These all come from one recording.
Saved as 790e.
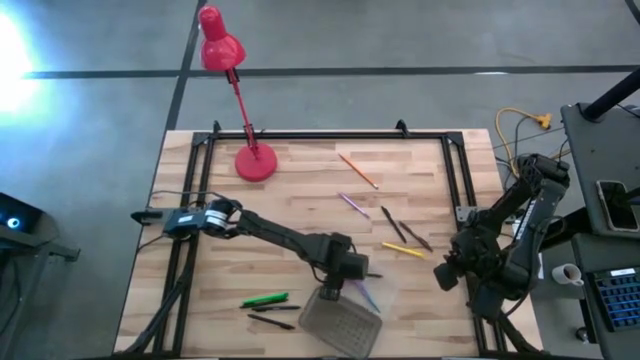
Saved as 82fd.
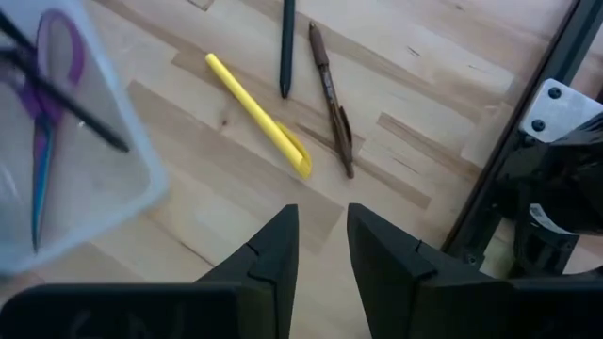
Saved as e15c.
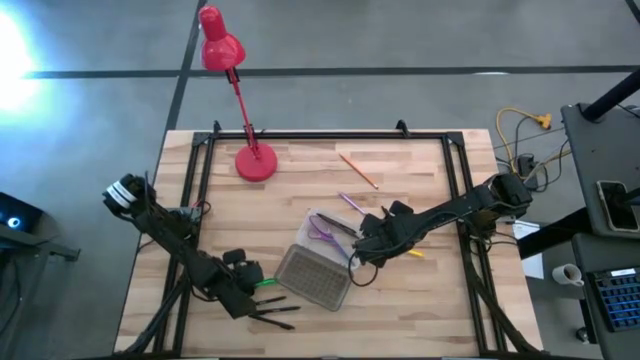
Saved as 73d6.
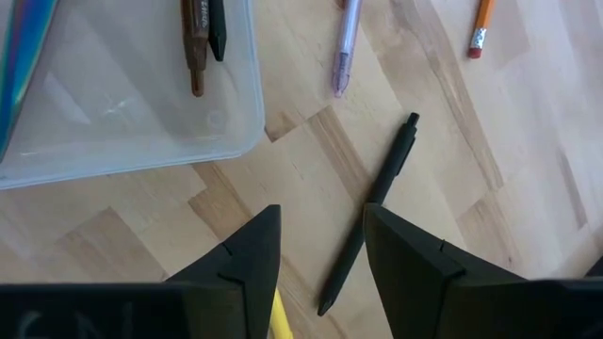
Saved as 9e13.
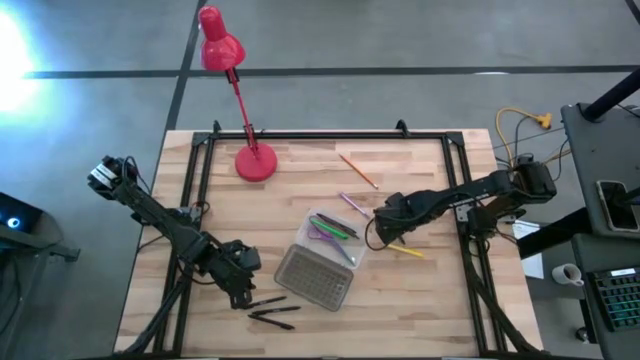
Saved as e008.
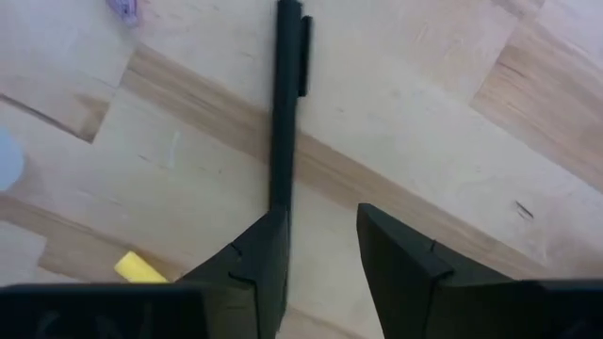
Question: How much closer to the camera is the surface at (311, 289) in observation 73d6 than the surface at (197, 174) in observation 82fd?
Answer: 68 mm.

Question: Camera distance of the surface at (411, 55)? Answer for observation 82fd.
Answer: 271 mm.

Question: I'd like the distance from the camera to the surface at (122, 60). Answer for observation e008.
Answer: 116 mm.

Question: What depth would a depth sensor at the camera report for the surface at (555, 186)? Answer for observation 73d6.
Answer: 272 mm.

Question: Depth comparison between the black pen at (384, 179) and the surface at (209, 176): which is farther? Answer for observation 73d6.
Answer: The black pen at (384, 179).

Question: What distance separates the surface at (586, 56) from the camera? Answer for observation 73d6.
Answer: 268 mm.

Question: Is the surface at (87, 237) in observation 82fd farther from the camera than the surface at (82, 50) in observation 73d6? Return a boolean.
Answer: True

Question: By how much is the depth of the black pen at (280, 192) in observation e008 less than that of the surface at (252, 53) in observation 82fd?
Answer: 147 mm.

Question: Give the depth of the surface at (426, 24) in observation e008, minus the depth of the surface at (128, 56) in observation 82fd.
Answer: -157 mm.

